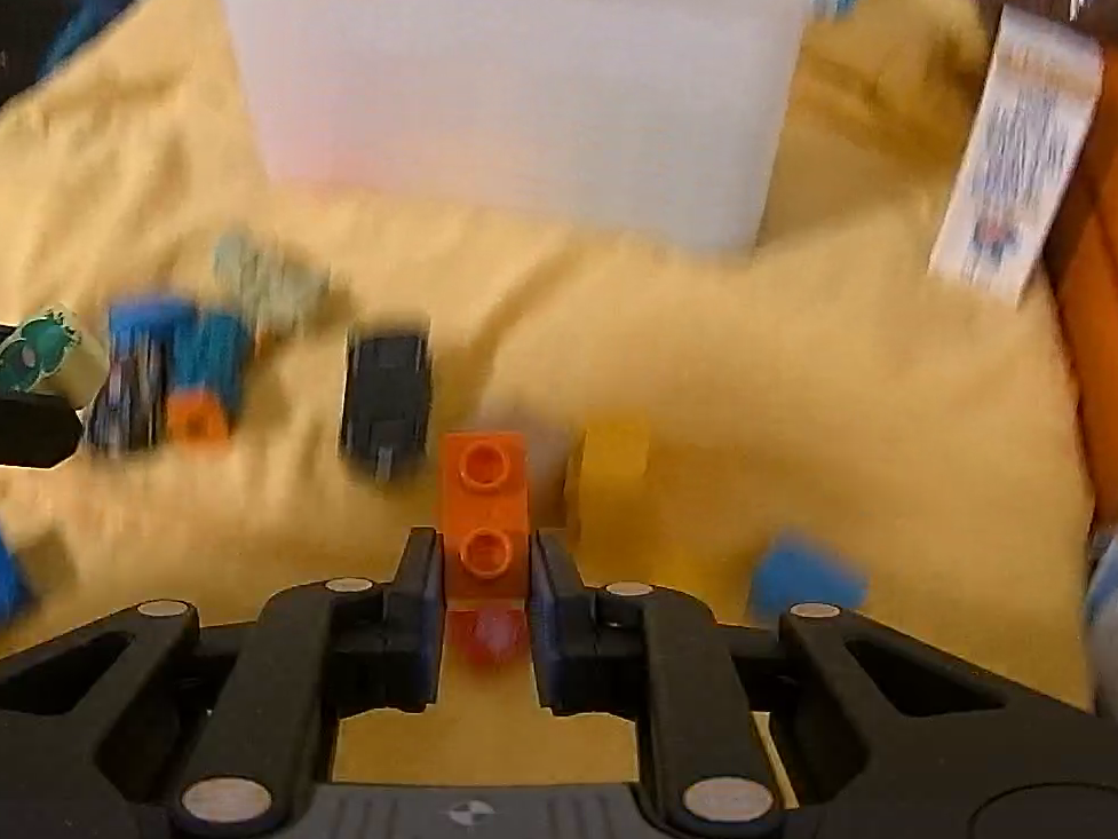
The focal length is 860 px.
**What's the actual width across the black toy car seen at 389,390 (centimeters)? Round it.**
Just about 3 cm.

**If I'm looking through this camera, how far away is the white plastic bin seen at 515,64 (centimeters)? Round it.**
Depth: 30 cm.

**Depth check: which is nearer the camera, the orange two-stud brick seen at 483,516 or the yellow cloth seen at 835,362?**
The orange two-stud brick sits closer.

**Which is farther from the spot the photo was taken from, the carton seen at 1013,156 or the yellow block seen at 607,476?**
The carton.

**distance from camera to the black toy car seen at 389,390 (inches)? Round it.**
11 in or so.

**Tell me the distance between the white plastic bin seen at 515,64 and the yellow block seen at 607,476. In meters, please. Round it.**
Approximately 0.16 m.

